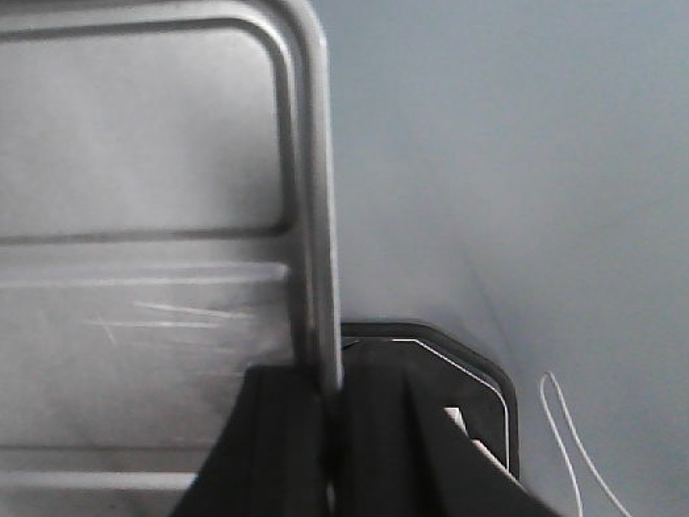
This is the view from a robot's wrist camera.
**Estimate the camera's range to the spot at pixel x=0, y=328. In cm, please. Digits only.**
13.7

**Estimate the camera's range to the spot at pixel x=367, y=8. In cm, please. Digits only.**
98.8

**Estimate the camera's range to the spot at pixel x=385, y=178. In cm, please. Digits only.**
108.6

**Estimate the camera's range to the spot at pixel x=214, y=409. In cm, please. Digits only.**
13.9

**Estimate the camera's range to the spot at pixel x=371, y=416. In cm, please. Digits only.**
9.9

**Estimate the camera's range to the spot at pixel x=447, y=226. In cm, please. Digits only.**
98.5

